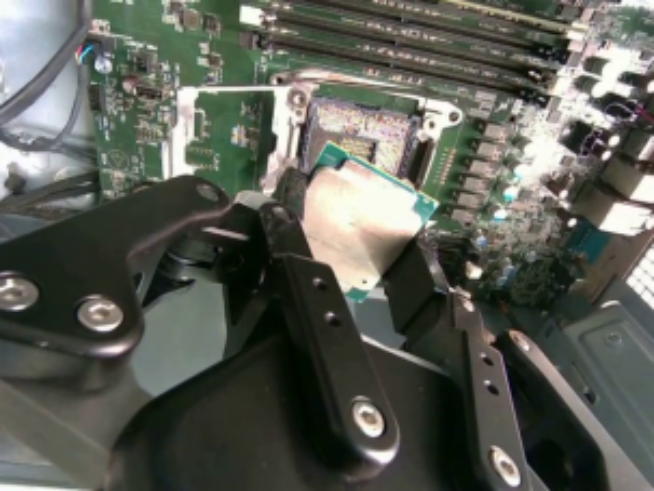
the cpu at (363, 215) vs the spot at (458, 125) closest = the cpu at (363, 215)
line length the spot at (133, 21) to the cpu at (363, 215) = 152 millimetres
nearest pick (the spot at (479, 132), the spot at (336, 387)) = the spot at (336, 387)
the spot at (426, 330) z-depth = 118 millimetres
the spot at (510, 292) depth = 282 millimetres
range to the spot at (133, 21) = 191 millimetres
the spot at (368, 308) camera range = 264 millimetres
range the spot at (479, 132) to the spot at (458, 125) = 13 millimetres
